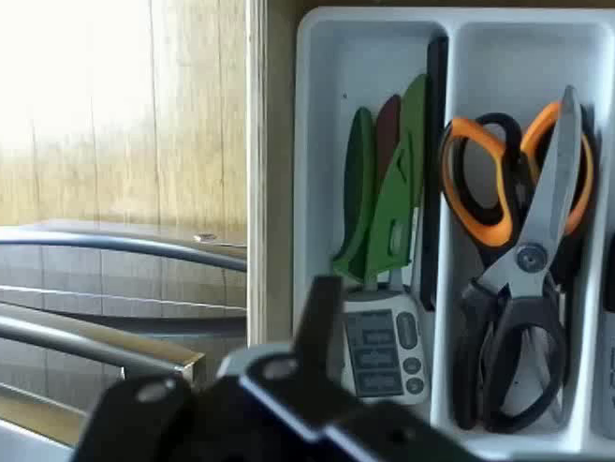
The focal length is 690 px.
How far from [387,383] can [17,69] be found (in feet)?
4.130

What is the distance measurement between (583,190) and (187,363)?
316 millimetres

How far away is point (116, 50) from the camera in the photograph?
4.572 feet

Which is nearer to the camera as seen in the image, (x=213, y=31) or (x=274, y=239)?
(x=274, y=239)

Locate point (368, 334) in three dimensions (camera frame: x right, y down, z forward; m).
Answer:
(0.043, 0.071, 0.474)

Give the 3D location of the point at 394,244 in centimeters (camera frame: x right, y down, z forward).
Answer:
(6.0, 0.9, 47.0)

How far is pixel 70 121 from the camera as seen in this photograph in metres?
1.458

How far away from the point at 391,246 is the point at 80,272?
1108 millimetres

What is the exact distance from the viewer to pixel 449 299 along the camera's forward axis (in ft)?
1.419

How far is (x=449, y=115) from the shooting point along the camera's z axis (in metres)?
0.408

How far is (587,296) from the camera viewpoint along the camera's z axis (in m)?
0.397

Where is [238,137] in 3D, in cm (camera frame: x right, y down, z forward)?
(-12.9, -17.9, 134.4)

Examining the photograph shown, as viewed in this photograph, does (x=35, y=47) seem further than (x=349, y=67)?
Yes

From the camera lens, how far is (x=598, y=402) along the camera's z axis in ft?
1.409

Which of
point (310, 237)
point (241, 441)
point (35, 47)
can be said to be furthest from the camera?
point (35, 47)

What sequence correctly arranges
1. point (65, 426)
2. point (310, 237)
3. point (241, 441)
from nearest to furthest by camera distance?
point (241, 441) < point (65, 426) < point (310, 237)

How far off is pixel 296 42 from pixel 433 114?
9.8 cm

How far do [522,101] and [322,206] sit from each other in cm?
14.8

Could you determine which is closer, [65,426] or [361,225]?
[65,426]

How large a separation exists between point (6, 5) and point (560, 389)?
4.536 feet

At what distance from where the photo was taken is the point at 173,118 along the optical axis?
138.1cm

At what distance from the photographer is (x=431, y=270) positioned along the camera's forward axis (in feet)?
1.502

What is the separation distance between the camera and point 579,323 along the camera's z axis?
408mm
